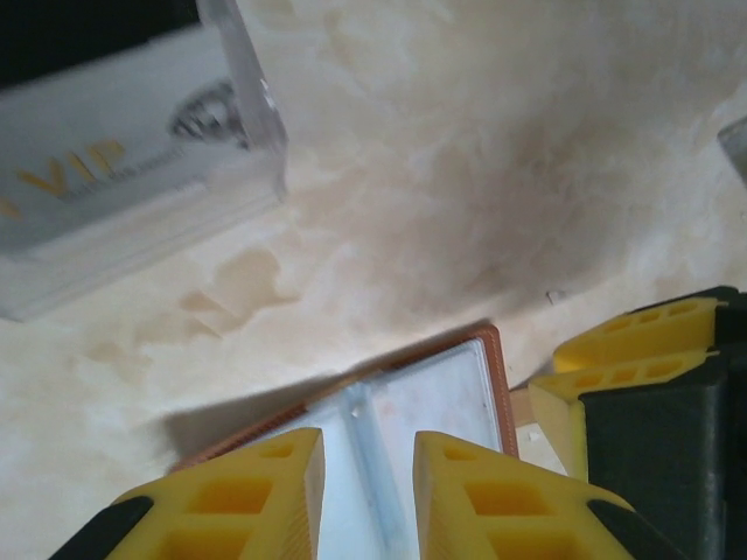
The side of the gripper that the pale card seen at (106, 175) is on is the left.
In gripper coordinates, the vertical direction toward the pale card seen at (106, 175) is up.
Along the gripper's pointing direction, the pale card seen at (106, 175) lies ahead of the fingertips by 66mm.
